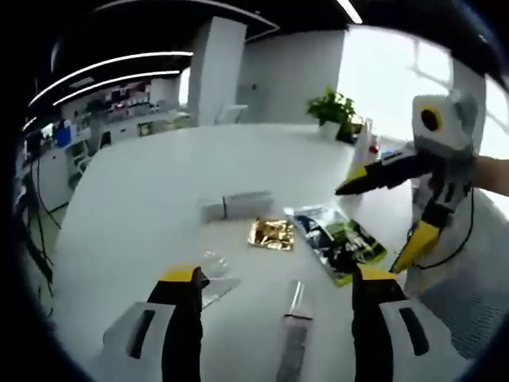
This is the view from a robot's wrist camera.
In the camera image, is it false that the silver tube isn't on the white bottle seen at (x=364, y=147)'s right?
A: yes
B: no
B
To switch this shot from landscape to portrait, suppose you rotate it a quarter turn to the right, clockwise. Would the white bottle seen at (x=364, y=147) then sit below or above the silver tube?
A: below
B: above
A
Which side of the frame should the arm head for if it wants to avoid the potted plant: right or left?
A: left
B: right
A
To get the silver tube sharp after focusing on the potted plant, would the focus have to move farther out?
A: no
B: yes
A
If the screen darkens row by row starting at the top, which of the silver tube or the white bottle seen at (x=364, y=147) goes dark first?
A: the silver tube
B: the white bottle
B
